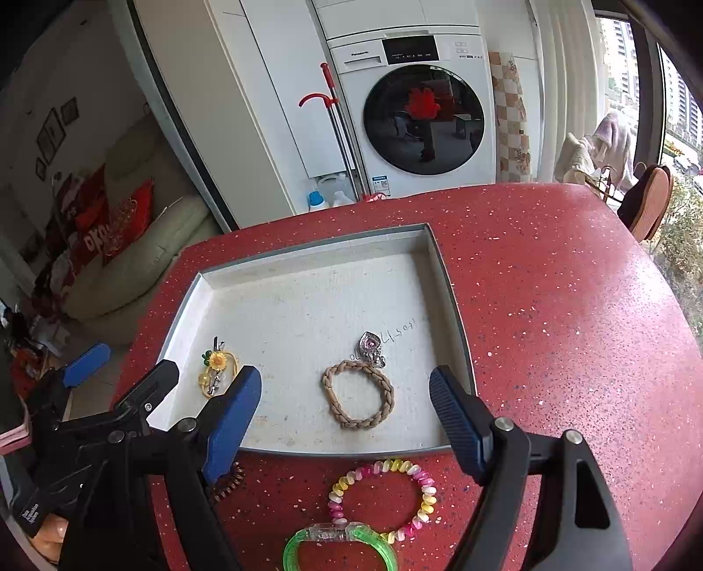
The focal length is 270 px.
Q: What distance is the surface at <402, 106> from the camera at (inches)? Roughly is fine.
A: approx. 33 inches
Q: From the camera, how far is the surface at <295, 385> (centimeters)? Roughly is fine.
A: approx. 22 centimeters
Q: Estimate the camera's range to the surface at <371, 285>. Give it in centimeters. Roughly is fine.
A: approx. 27 centimeters
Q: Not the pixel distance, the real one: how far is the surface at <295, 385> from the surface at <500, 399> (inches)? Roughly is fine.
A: approx. 7 inches
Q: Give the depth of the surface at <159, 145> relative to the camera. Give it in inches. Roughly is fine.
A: approx. 40 inches
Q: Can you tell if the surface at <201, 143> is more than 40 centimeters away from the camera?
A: yes
